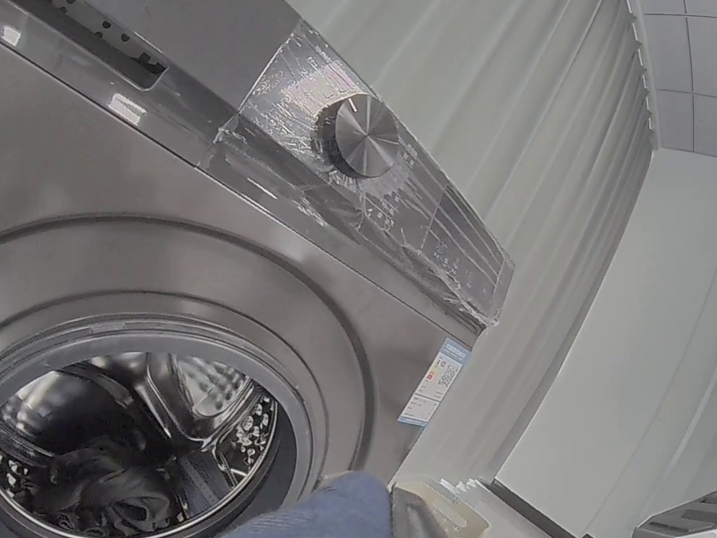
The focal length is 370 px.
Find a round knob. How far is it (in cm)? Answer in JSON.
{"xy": [359, 130], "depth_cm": 24.1}
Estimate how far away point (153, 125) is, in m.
0.175
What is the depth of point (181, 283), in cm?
22.5
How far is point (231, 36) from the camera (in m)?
0.179
